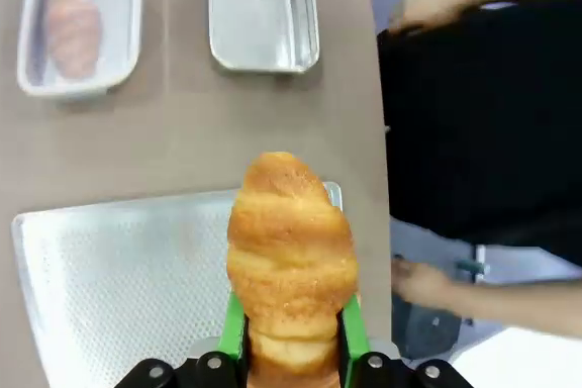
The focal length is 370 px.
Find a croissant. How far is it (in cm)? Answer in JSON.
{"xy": [290, 257], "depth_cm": 12.2}
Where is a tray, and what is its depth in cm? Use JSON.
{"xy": [124, 282], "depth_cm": 38.8}
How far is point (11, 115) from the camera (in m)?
0.32
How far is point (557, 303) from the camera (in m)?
0.42
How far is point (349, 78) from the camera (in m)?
0.47
